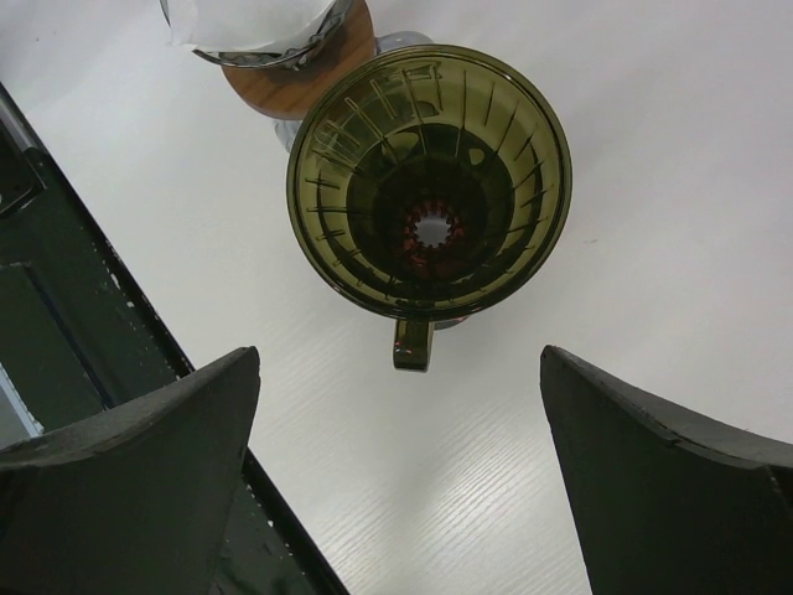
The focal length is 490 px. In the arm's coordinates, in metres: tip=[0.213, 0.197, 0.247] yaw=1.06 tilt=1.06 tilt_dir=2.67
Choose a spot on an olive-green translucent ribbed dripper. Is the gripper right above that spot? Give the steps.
Olive-green translucent ribbed dripper: at (428, 185)
Going straight down, the gripper lands at: (406, 361)
Gap right in the picture ≈ 0.008 m
Gap up in the picture ≈ 0.092 m
Picture right, in the arm's axes = (cos(yaw), sin(yaw)) = (cos(1.06), sin(1.06)) = (0.489, 0.872)
Picture up, in the arm's axes = (-sin(yaw), cos(yaw)) = (-0.872, 0.489)
Move = gap right × picture right + gap up × picture up = 0.008 × (0.489, 0.872) + 0.092 × (-0.872, 0.489) = (-0.076, 0.052) m
New position = tip + move = (0.213, 0.197) + (-0.076, 0.052) = (0.137, 0.249) m
Distance to move = √((-0.076)² + 0.052²) = 0.092 m
Lined up (within 0.02 m)? 0.092 ≥ 0.02, so no
